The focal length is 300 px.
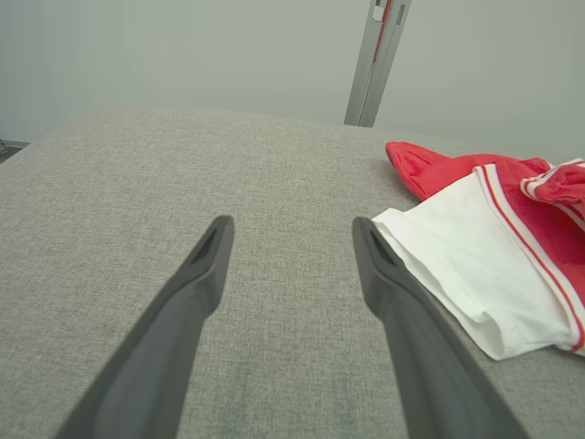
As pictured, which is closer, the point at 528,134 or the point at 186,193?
the point at 186,193

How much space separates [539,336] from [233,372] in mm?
180

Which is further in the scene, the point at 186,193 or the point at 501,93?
the point at 501,93

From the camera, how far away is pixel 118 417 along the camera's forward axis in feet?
0.173

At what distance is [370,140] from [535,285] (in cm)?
23.3

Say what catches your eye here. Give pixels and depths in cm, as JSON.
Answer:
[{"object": "garment", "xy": [510, 244], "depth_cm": 22.9}]

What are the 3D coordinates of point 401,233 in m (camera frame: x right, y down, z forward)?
(0.079, 0.010, 0.220)

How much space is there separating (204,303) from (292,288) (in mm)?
116

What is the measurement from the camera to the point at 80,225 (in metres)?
0.211

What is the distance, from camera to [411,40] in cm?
60.4

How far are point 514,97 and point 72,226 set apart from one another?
85.3 centimetres

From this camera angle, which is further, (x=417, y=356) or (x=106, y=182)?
(x=106, y=182)

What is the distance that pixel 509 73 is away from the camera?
2.078 ft

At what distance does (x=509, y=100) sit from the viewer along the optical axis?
670 mm

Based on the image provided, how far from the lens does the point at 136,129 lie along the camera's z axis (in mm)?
333

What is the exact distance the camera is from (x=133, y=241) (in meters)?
0.205

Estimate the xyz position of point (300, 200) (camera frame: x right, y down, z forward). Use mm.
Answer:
(7, -17, 255)

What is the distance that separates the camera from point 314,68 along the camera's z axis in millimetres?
651
